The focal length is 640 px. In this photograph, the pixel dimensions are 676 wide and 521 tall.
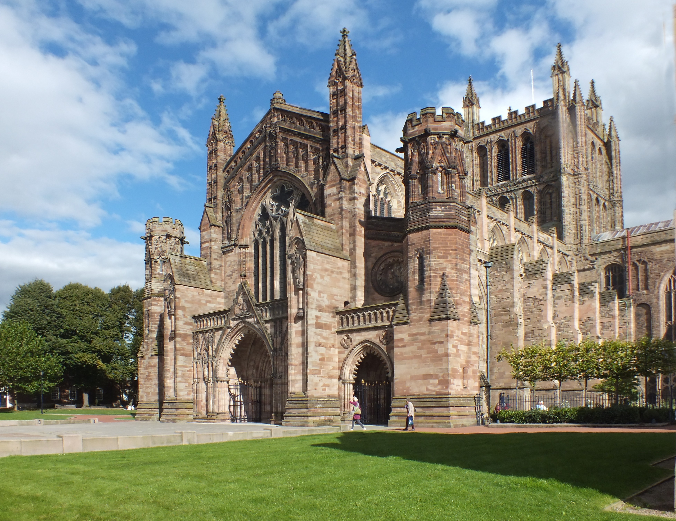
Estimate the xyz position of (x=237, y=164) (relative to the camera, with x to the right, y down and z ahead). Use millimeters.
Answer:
(-5862, -5611, 37438)

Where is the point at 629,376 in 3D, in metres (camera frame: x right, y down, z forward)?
(12.76, 5.09, 28.17)

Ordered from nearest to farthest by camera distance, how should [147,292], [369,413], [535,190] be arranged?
[369,413] < [147,292] < [535,190]

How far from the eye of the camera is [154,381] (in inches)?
1467

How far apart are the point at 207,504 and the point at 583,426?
1791 cm

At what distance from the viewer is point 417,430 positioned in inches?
877

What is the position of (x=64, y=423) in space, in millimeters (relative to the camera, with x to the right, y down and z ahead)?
(-13327, 7974, 31406)

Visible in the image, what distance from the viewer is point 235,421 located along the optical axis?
31.9 m

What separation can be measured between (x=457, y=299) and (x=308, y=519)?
642 inches

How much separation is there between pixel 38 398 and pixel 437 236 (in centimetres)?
5396

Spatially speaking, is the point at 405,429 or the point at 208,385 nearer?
the point at 405,429

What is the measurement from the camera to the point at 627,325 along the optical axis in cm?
4662

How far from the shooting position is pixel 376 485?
10406 millimetres

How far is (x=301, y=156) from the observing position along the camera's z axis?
33.1 meters

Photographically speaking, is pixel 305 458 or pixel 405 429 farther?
pixel 405 429

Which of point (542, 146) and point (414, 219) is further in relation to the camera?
point (542, 146)

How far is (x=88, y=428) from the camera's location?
85.7 ft

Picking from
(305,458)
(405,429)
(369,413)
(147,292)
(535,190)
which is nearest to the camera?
(305,458)

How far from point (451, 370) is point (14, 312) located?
50.9m

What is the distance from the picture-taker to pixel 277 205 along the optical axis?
34.3 metres

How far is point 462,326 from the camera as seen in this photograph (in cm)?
2395

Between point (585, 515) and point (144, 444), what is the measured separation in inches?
467

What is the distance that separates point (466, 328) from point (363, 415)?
6445 millimetres
